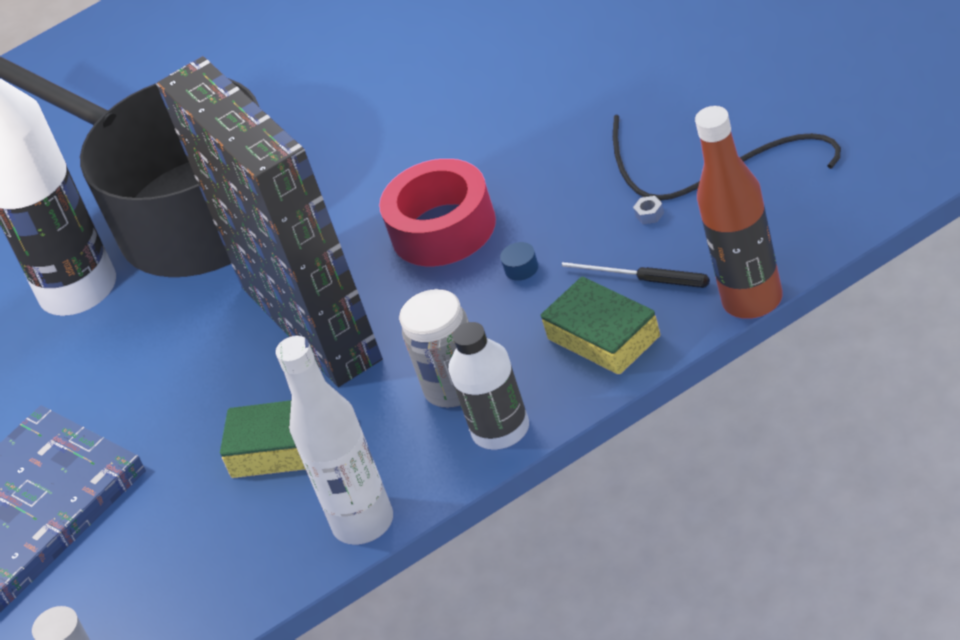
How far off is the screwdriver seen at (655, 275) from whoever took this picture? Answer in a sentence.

It's 2.46 m away.

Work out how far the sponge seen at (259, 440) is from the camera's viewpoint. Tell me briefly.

Estimated at 2.39 m.

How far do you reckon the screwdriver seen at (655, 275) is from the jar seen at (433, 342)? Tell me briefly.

Around 0.25 m.

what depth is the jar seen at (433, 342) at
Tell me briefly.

About 2.35 m.

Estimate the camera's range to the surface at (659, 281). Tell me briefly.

Roughly 2.46 m from the viewpoint.

